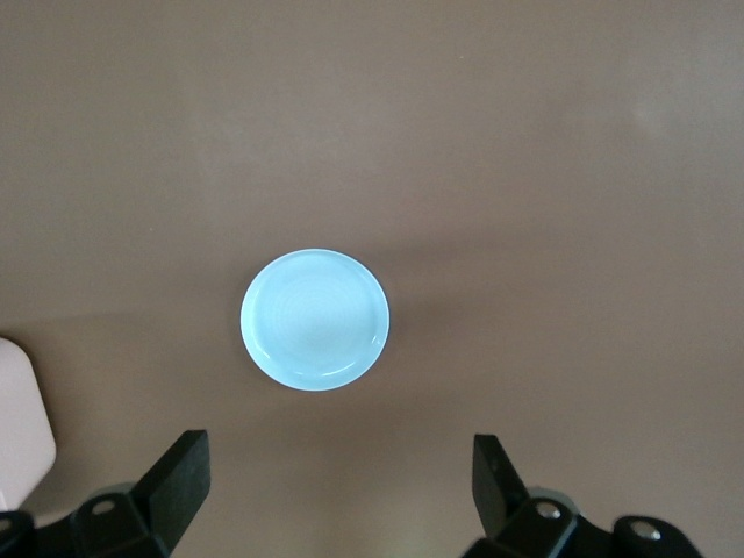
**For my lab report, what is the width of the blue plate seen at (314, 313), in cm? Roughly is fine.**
My estimate is 18 cm.

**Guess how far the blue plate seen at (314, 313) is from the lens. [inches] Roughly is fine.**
I'd say 23 in.

